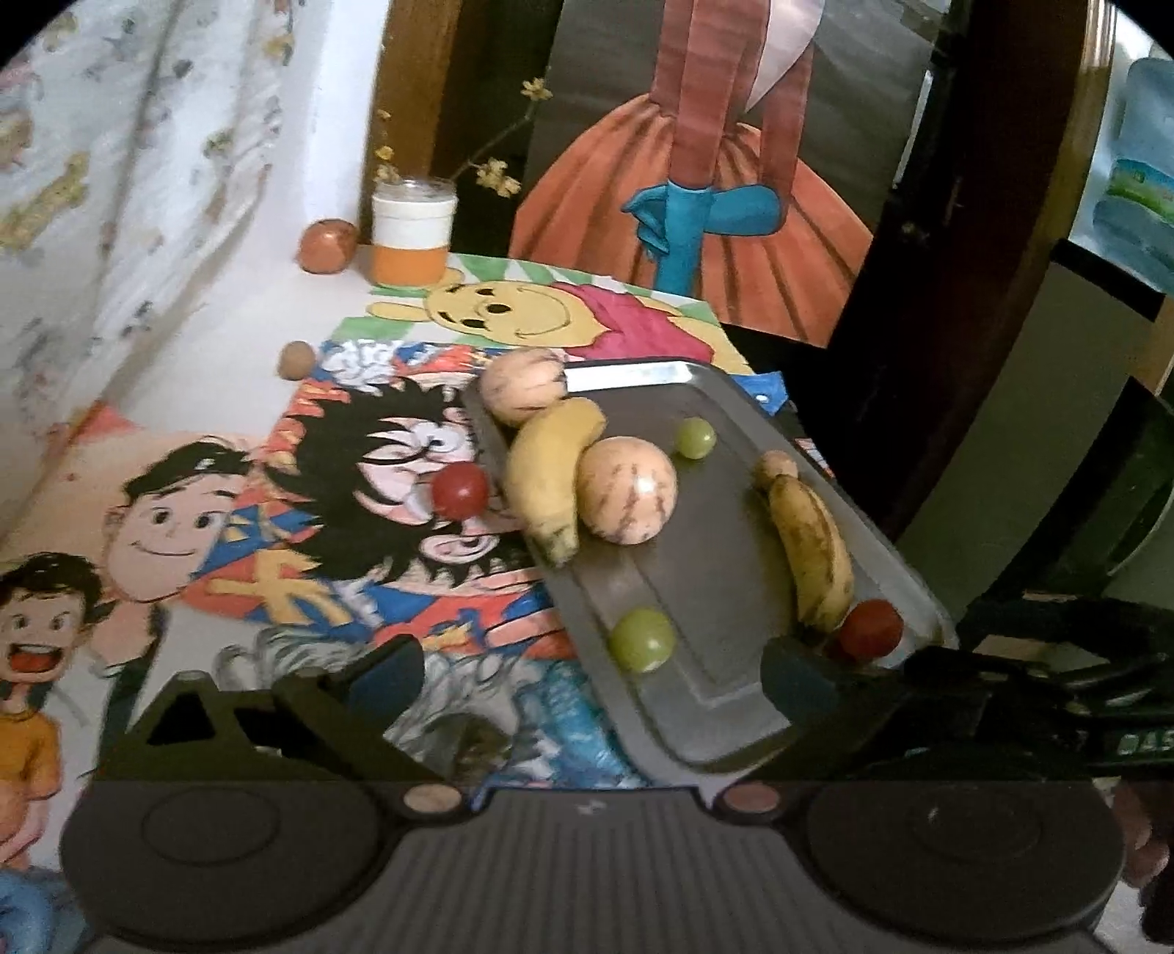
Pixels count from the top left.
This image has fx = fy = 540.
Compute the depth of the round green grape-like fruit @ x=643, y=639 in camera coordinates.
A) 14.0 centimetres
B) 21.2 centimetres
B) 21.2 centimetres
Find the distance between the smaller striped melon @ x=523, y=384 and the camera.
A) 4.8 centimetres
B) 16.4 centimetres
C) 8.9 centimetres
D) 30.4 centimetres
D) 30.4 centimetres
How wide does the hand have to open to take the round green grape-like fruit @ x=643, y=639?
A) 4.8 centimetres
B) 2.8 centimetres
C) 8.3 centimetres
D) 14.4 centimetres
B) 2.8 centimetres
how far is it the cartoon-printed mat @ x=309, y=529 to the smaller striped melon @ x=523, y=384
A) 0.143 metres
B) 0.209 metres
A) 0.143 metres
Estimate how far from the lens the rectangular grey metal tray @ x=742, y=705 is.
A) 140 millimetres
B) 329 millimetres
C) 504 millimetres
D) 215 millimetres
D) 215 millimetres
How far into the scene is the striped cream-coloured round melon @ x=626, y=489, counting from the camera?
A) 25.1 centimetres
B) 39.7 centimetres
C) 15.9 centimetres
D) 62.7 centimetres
A) 25.1 centimetres
